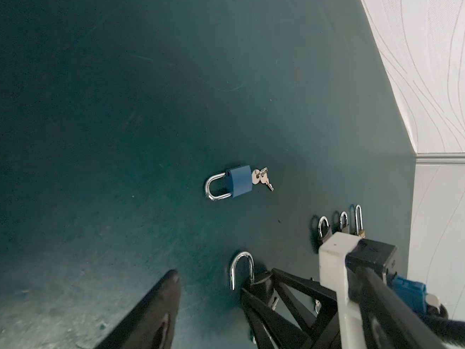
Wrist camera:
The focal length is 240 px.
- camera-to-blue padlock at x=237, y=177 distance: 0.219 m.
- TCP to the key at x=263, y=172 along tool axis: 0.157 m.
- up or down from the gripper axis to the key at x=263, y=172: Down.
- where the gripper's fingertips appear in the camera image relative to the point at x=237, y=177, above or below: Below.
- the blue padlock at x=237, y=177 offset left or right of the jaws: Left 0.025 m.
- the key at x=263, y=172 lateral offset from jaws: Left 0.002 m.
